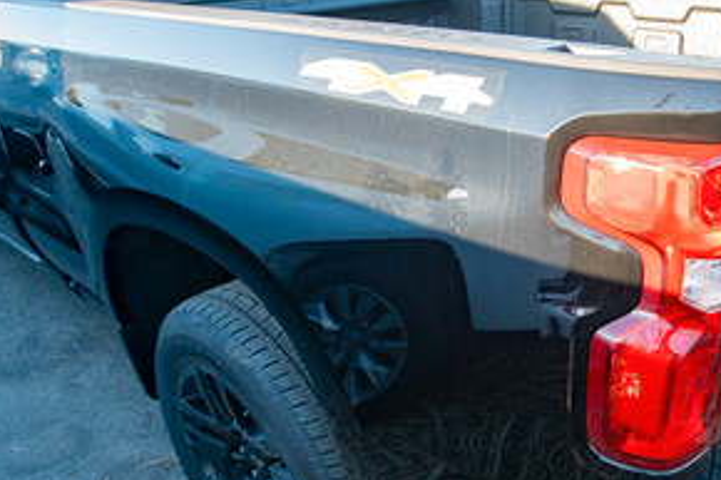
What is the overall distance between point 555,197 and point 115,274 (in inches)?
67.0

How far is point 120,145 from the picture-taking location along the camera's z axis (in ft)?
6.88

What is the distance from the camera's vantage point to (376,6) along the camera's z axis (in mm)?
3429

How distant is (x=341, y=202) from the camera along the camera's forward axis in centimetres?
151

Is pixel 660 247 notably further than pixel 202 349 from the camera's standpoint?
No

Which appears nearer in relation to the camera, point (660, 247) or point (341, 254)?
point (660, 247)

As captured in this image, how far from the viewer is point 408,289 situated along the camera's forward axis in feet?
4.74

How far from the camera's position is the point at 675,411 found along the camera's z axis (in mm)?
1140

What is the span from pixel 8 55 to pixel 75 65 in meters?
0.46

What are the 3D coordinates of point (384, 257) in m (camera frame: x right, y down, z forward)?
(0.05, 0.03, 1.46)

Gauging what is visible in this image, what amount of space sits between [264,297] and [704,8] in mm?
2028

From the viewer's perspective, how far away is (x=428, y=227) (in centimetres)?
137

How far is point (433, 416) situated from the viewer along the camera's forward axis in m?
1.51

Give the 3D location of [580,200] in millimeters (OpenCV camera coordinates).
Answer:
(357, -65, 1152)

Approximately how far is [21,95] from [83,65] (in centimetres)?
47

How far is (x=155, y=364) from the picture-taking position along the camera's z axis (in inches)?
93.5

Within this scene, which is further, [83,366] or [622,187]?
[83,366]

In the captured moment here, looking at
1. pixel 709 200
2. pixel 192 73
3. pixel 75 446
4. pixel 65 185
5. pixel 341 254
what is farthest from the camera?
pixel 75 446

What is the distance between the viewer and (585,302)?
117 centimetres

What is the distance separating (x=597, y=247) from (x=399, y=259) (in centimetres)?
43

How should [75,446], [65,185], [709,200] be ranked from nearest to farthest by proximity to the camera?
[709,200], [65,185], [75,446]

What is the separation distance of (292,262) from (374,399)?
342 mm

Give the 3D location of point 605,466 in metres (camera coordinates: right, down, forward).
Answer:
(0.43, 0.40, 1.23)
